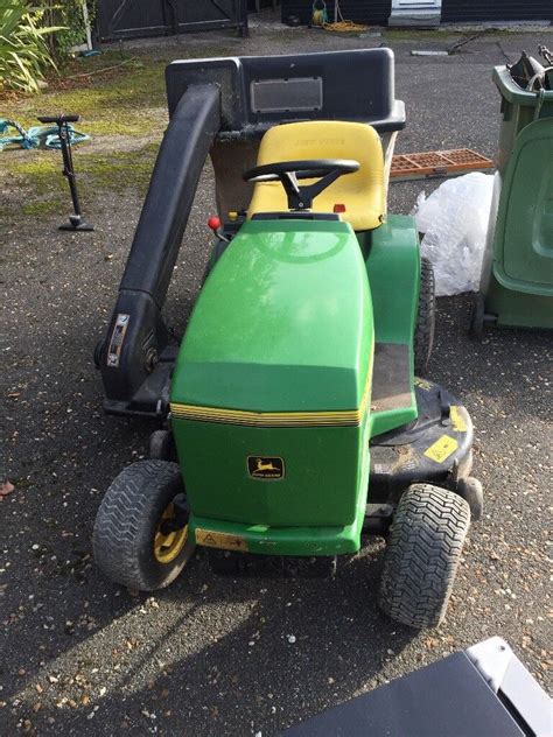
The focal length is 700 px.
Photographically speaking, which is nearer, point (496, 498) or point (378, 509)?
point (378, 509)

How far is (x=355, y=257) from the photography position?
7.12ft

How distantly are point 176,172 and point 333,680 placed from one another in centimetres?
219

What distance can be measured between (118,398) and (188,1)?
11.7m

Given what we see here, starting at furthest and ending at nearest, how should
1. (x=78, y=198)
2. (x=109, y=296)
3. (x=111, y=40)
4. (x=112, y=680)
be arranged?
(x=111, y=40) > (x=78, y=198) > (x=109, y=296) > (x=112, y=680)

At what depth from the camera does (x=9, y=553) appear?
101 inches

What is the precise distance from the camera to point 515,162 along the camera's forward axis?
335cm

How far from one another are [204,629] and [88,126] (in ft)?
21.5

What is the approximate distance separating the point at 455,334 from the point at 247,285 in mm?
2014

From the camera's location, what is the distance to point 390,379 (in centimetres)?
253

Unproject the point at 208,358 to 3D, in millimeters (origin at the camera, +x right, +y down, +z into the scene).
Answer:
(-179, -26, 1834)

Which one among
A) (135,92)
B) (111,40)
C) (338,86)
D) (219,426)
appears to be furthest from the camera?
(111,40)

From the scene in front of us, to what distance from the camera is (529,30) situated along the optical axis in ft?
42.1

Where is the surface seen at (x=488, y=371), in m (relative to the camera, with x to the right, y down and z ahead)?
(1.05, 0.01, 3.47)

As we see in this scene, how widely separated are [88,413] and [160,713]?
1563 mm

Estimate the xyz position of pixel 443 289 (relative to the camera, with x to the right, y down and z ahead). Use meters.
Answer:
(1.00, -0.47, 4.15)

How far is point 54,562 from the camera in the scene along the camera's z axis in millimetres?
2512

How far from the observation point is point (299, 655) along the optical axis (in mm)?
2164

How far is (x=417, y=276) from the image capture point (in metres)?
2.86

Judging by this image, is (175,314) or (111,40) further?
(111,40)

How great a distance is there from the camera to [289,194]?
2.39 m

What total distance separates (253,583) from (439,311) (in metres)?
2.16

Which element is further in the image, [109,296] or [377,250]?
[109,296]
